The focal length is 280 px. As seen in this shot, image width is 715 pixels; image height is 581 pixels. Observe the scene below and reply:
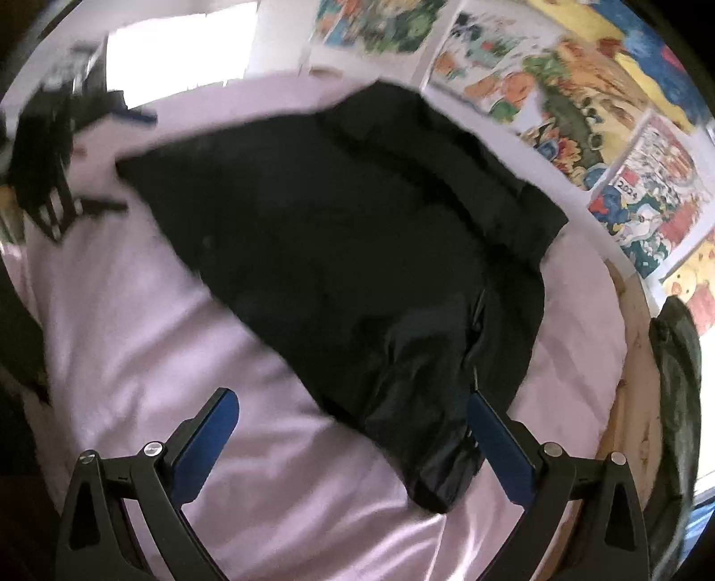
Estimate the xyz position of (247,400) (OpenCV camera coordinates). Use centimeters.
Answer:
(-7.4, 6.4, 17.4)

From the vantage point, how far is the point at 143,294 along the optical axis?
179mm

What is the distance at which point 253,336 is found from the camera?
19.7cm

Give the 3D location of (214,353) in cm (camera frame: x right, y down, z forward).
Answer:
(-10.3, 3.3, 18.3)

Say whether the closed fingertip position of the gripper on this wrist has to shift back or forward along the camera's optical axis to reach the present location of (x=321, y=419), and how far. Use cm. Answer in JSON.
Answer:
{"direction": "forward", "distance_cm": 5.0}

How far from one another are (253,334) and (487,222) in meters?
0.348

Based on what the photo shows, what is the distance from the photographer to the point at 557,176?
490 millimetres

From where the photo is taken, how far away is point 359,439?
17.6 cm

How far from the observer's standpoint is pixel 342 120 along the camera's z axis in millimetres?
408

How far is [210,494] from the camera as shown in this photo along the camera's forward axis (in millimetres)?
136

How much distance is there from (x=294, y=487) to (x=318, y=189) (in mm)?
276

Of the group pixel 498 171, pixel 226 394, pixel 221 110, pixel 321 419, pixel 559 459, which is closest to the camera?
pixel 559 459

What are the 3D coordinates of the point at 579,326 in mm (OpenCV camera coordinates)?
(326, 26, 296)

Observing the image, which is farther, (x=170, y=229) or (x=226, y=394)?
(x=170, y=229)

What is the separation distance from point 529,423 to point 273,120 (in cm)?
53.9

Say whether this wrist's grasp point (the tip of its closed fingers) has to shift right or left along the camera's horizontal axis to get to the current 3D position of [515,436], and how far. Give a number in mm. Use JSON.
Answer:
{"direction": "right", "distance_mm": 52}

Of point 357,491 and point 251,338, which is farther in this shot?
point 251,338

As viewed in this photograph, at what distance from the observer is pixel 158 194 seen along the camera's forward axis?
0.706ft

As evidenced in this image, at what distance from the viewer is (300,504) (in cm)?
14.4

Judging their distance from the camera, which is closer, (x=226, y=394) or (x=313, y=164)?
(x=226, y=394)

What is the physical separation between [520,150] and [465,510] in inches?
29.73

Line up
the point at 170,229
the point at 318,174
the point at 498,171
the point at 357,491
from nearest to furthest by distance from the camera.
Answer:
the point at 357,491 → the point at 170,229 → the point at 318,174 → the point at 498,171

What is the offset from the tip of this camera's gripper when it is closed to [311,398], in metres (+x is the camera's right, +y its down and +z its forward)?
(-0.031, 0.027, 0.056)

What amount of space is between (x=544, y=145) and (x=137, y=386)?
2.799 feet

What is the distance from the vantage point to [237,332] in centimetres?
19.6

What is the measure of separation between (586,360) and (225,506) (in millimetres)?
437

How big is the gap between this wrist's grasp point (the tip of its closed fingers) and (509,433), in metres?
0.075
